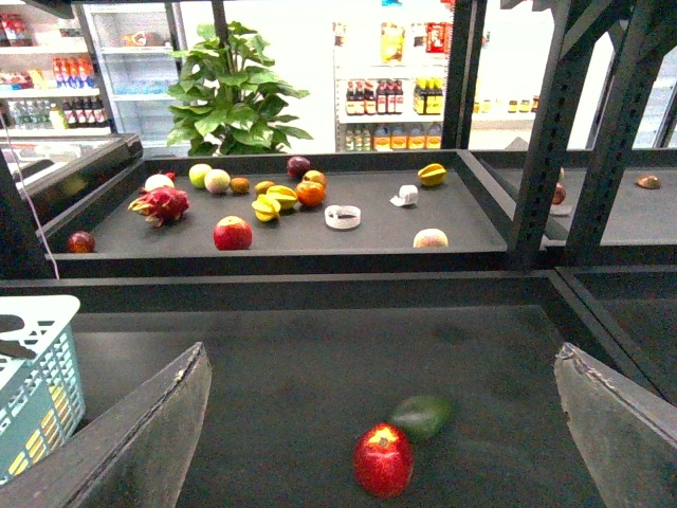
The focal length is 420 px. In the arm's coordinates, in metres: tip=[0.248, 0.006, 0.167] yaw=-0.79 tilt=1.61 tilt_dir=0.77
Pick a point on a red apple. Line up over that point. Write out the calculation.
Red apple: pixel (383, 459)
Going straight down, the gripper lands: below the picture
Offset right in the picture ≈ 0.034 m
Offset up in the picture ≈ 0.248 m
Picture right, in the arm's axes = (cos(yaw), sin(yaw)) = (cos(-0.79), sin(-0.79)) = (0.704, -0.710)
Picture up, in the arm's axes = (-sin(yaw), cos(yaw)) = (0.710, 0.704)
Move = offset right × picture right + offset up × picture up = 0.034 × (0.704, -0.710) + 0.248 × (0.710, 0.704) = (0.200, 0.150) m
Target = tip + move = (0.248, 0.006) + (0.200, 0.150) = (0.448, 0.156) m
Length of the move = √(0.200² + 0.150²) = 0.250 m
Lined up before moving (within 0.02 m)? 0.250 ≥ 0.02, so no
